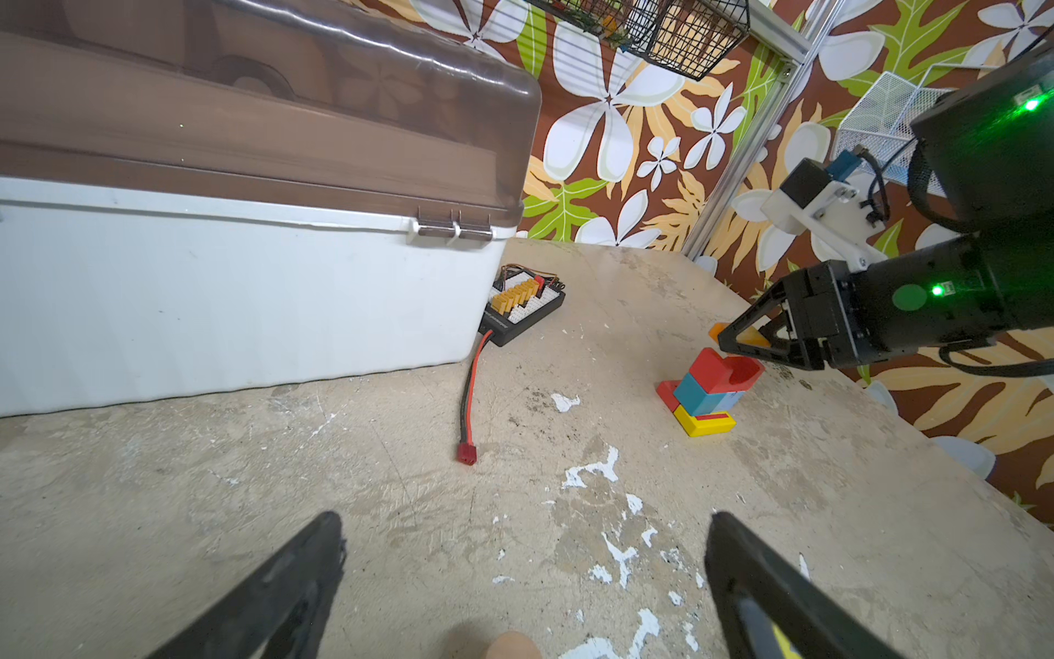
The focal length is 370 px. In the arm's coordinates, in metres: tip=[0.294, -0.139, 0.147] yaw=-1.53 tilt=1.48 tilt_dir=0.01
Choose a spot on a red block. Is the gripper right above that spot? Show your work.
Red block: at (730, 374)
Spot straight below the gripper: below the image
Offset right in the image ≈ 0.221 m
Offset up in the image ≈ 0.208 m
Image right, in the arm's axes = (cos(yaw), sin(yaw)) = (cos(-1.53), sin(-1.53)) = (0.041, -0.999)
Image up, in the arm's axes = (-sin(yaw), cos(yaw)) = (0.999, 0.041)
Move = offset right * image right + offset up * image up = 0.221 * (0.041, -0.999) + 0.208 * (0.999, 0.041) = (0.217, -0.212) m
Target = tip + move = (0.294, -0.139) + (0.217, -0.212) = (0.511, -0.351) m
Length of the move = sqrt(0.217^2 + (-0.212)^2) = 0.303 m
Lined up (within 0.02 m)? 0.303 >= 0.02, so no
